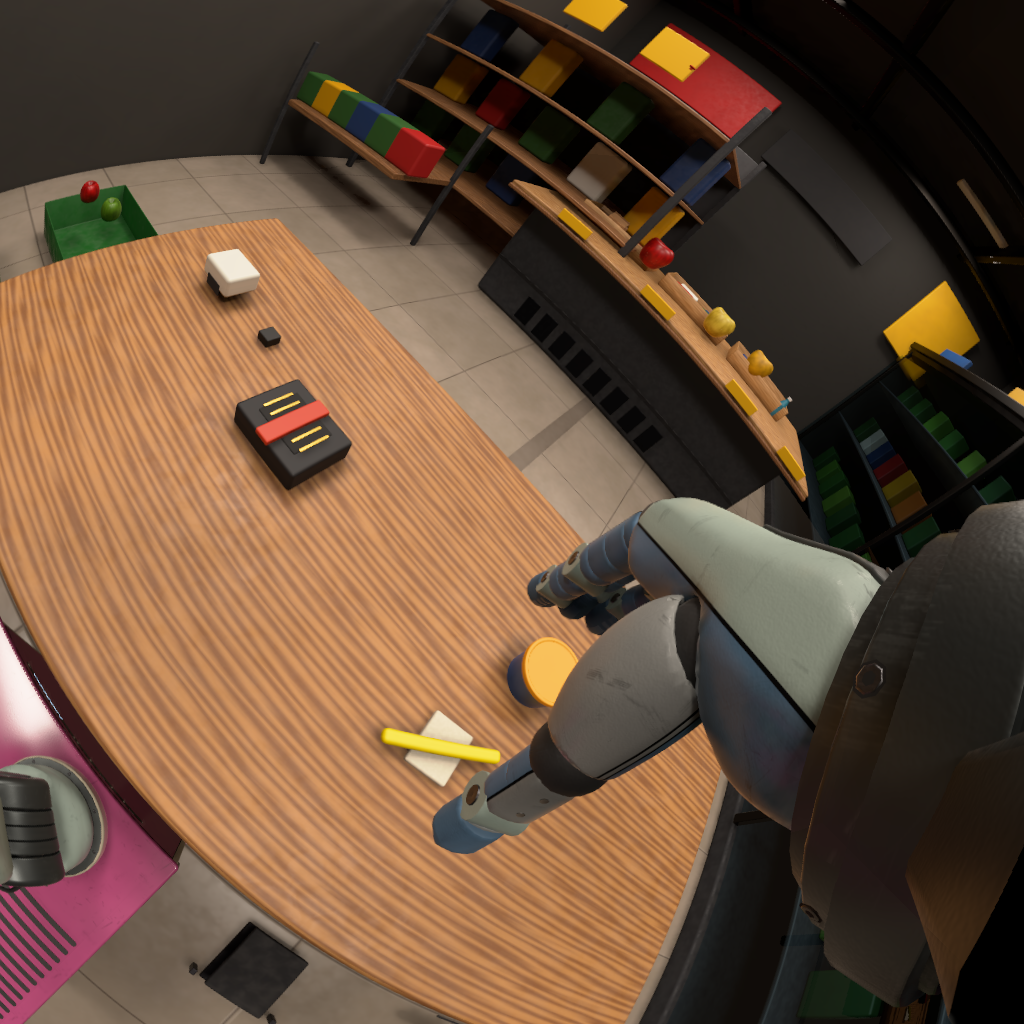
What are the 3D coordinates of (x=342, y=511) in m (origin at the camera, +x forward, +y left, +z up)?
(0.683, 0.264, 0.001)

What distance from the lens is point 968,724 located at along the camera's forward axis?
0.02 meters

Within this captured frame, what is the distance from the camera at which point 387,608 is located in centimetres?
64.8

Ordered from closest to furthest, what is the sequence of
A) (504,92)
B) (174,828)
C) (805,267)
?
(174,828), (504,92), (805,267)

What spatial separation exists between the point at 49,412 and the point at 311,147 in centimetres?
411.2

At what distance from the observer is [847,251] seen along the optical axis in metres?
3.91

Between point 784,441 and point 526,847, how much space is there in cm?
308.6

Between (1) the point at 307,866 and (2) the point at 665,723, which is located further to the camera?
(1) the point at 307,866

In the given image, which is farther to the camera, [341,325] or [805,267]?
[805,267]

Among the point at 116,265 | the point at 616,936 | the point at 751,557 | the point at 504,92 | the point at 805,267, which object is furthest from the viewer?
the point at 805,267

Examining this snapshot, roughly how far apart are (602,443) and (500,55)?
172.72 inches

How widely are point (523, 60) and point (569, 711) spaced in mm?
6034

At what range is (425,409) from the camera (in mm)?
910

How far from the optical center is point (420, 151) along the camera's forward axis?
6.922ft

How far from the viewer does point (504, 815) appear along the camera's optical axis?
3.56 inches

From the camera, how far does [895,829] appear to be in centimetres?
2.1

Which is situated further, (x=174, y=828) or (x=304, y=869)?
(x=304, y=869)

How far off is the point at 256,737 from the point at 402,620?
275mm

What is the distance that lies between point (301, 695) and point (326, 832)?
7.06 inches

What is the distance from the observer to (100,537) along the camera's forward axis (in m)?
0.43

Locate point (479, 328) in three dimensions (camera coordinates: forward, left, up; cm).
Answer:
(289.3, 21.6, 122.2)

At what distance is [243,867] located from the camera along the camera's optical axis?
350 millimetres

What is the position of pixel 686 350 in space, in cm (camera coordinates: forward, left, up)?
(246.8, -103.0, 95.3)
